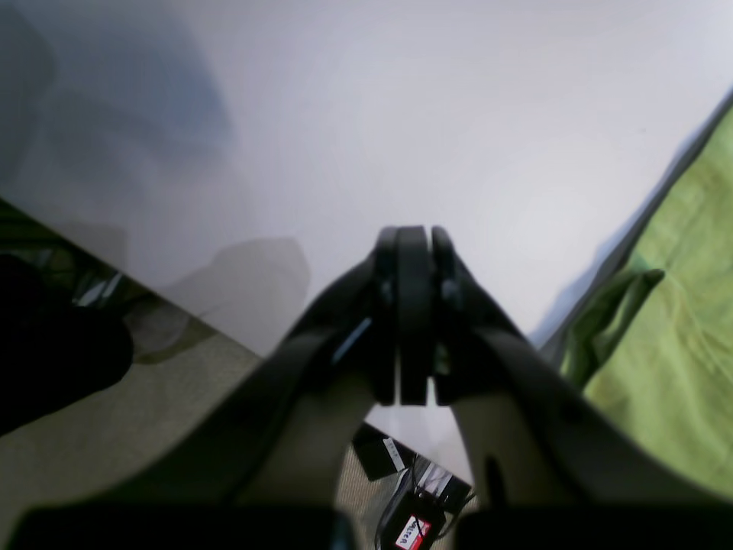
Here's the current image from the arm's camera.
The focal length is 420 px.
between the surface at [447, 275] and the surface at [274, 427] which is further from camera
surface at [447, 275]
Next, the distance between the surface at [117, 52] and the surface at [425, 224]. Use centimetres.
14.8
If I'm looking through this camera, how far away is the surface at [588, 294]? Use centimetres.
20.2
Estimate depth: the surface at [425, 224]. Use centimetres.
19.5
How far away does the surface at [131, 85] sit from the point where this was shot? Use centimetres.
18.4
